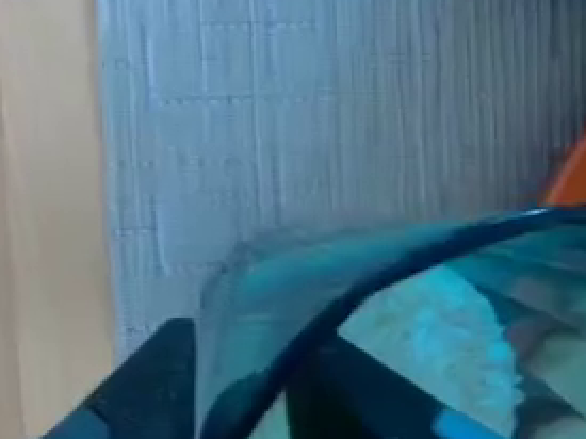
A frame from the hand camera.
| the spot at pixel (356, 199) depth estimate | 9 inches. |
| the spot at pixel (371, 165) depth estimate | 9 inches. |
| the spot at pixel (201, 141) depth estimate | 9 inches. |
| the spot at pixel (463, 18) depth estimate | 10 inches. |
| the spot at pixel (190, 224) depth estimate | 9 inches. |
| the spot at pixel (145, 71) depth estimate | 9 inches. |
